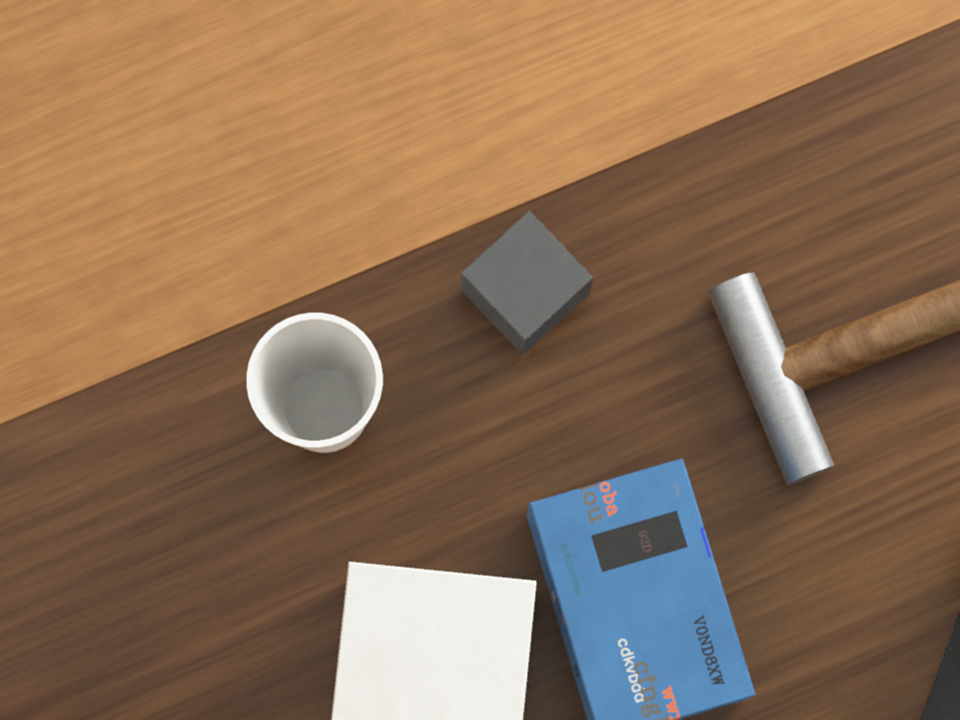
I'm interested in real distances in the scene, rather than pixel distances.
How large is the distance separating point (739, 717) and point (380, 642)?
202 mm

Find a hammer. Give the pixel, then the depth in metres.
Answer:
(817, 360), 1.458 metres

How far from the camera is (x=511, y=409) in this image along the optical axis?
1.478 metres

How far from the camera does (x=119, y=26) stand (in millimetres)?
2286

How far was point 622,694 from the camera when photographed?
1.392m

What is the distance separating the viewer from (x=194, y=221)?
2261 mm

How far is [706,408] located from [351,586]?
0.223m

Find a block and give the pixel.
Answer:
(526,282)

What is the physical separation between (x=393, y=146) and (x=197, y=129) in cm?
16.0

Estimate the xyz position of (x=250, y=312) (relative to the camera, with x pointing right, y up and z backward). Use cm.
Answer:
(-18.5, 3.8, -224.9)

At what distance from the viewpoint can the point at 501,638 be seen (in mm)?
1385

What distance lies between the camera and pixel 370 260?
225.7 cm

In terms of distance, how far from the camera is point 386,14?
2290 mm

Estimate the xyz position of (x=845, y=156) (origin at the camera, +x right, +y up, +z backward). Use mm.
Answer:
(197, 109, -1502)

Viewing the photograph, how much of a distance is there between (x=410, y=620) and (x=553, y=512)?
0.091 metres

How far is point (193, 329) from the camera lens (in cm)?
224.7
